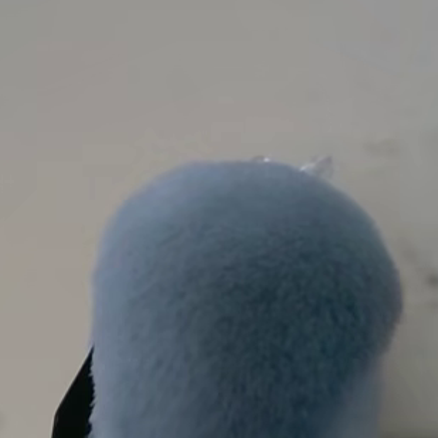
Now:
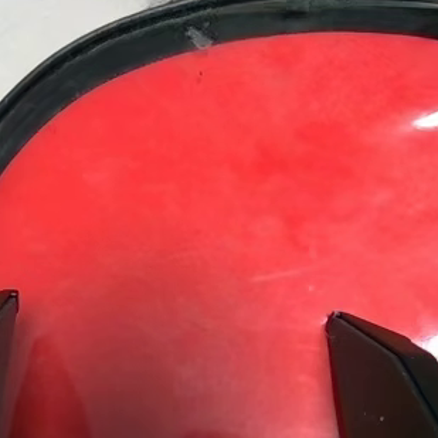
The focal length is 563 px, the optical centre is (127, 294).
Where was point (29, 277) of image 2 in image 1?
out of view
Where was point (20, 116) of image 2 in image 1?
out of view
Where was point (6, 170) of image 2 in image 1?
out of view
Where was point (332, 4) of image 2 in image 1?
out of view
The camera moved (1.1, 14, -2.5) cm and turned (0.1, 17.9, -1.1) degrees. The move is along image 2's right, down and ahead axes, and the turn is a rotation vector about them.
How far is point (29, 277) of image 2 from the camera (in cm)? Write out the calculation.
In image 1: out of view, so can't triangulate
Depth ≈ 14.5 cm
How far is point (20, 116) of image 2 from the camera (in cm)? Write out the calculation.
In image 1: out of view, so can't triangulate
Depth ≈ 15.9 cm
